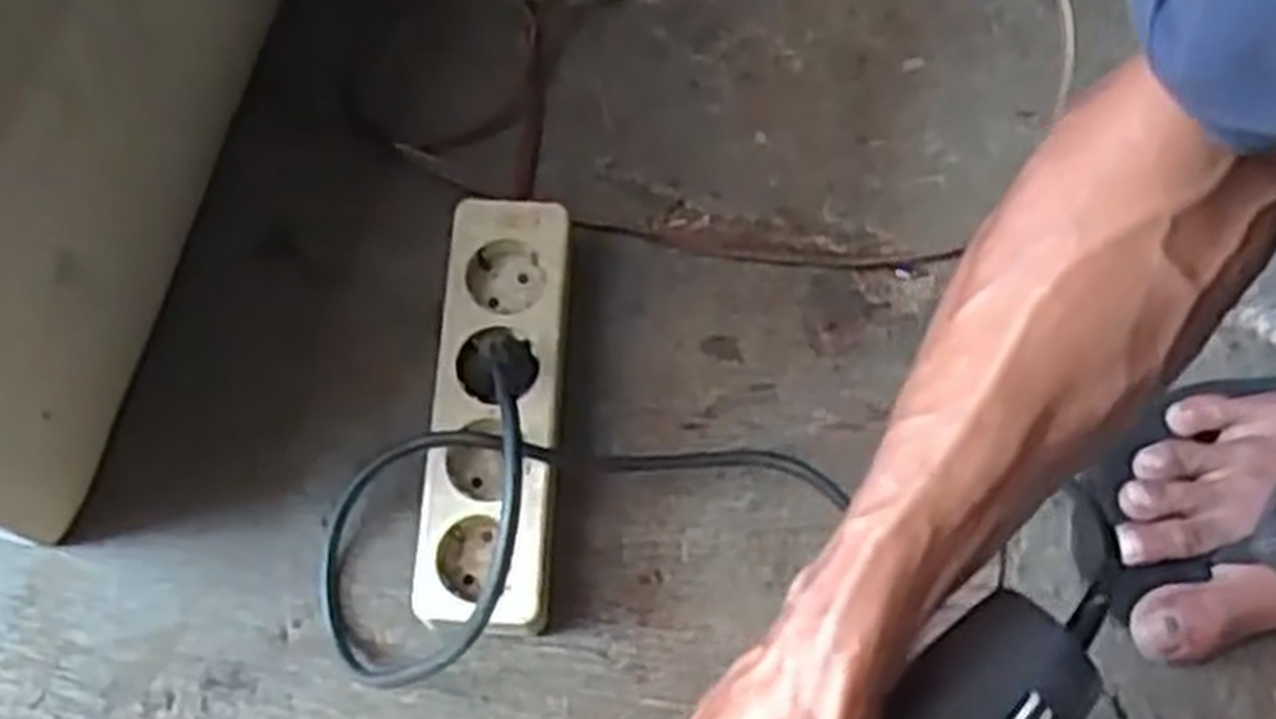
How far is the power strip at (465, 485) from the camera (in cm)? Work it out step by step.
Endpoints: (520, 200), (493, 632)
Real span ≈ 20.1 cm
Span in the image = sqrt((520 - 493)^2 + (632 - 200)^2) = 433 px
Focal length ≈ 1220 px
Depth = focal length * real span / span in the image = 1220 * 20.1 / 433 = 56.6 cm
